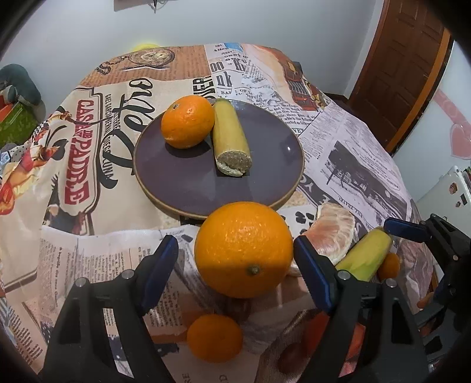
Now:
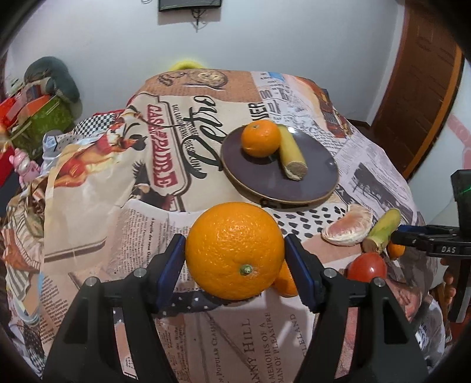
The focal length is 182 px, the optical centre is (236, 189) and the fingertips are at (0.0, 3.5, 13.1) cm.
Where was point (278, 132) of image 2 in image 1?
[212, 110]
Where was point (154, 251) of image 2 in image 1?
[61, 290]
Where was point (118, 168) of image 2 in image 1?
[39, 186]
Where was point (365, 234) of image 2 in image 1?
[340, 258]
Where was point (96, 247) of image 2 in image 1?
[33, 276]
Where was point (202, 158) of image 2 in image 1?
[117, 159]
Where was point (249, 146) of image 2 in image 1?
[167, 135]
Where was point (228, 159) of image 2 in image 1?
[141, 157]
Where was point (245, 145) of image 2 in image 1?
[164, 134]
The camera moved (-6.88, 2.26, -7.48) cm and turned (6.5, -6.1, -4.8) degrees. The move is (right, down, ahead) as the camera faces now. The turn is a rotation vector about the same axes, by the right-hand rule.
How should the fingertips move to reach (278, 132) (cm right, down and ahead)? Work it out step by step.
In image 1: (212, 110)
Lens distortion: too large to triangulate
Depth ≈ 27.0 cm
Right of the camera ≈ 6.7 cm
Down from the camera ≈ -9.0 cm
Offset = (right, down, depth) - fingertips = (6.7, -9.0, 27.0) - (0.0, 3.5, 13.1) = (6.7, -12.5, 13.9) cm
Is that point where the fingertips would close? no
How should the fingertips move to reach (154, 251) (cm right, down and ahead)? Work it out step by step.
In image 1: (61, 290)
Lens distortion: too large to triangulate
Depth ≈ 16.3 cm
Right of the camera ≈ -8.3 cm
Down from the camera ≈ 6.2 cm
Offset = (right, down, depth) - fingertips = (-8.3, 6.2, 16.3) - (0.0, 3.5, 13.1) = (-8.3, 2.7, 3.2) cm
Is that point where the fingertips would close? no
